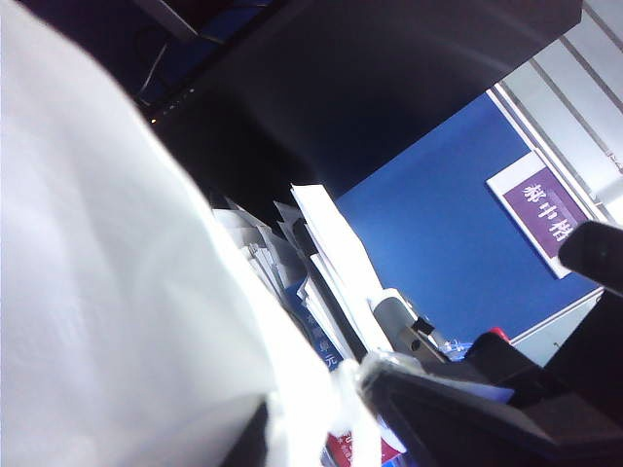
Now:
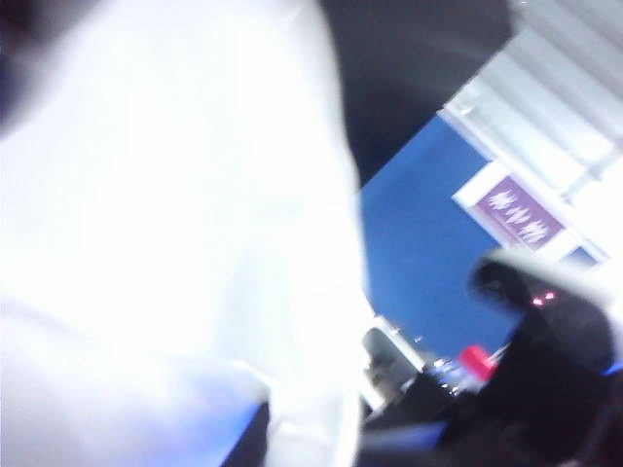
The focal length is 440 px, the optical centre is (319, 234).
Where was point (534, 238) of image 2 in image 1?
[562, 236]
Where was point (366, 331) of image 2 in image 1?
[381, 300]
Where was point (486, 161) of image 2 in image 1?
[527, 149]
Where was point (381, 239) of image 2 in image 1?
[404, 215]
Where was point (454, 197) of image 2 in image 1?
[488, 181]
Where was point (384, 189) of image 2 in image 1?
[416, 164]
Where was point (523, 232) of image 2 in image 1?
[551, 227]
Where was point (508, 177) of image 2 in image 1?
[545, 170]
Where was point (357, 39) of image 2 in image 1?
out of view
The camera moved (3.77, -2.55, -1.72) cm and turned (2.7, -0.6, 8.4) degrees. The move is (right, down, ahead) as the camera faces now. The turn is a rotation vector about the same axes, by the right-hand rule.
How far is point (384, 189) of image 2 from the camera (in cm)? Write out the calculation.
Same point in image 1: (416, 164)
Lens distortion: small
Corrected for the turn = (416, 164) rotated by (-2.7, 0.6, -8.4) degrees = (410, 171)
Parallax in x = 410 - 384 = 26 px
Pixels from centre = 410 - 319 = 91 px
Depth = (focal length * move right - pixels from centre * move ahead) / parallax = (440 * 3.77 - 91 * (-1.72)) / 26 = (1658.8 - (-156.52)) / 26 = 1815.32 / 26 = 69.8 cm
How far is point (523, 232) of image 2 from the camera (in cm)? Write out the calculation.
Same point in image 1: (551, 227)
Lens distortion: small
Corrected for the turn = (551, 227) rotated by (-2.7, 0.6, -8.4) degrees = (555, 213)
Parallax in x = 555 - 523 = 32 px
Pixels from centre = 555 - 319 = 236 px
Depth = (focal length * move right - pixels from centre * move ahead) / parallax = (440 * 3.77 - 236 * (-1.72)) / 32 = (1658.8 - (-405.92)) / 32 = 2064.72 / 32 = 64.5 cm
